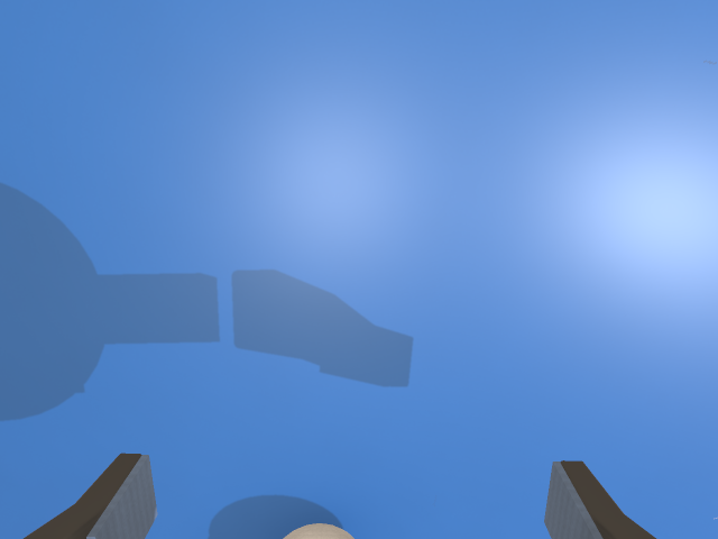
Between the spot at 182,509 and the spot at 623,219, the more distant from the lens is the spot at 182,509.
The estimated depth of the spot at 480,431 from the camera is nineteen centimetres.
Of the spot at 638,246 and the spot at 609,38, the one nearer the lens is the spot at 609,38.
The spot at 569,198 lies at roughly sixteen centimetres from the camera.
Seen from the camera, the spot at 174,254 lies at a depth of sixteen centimetres.
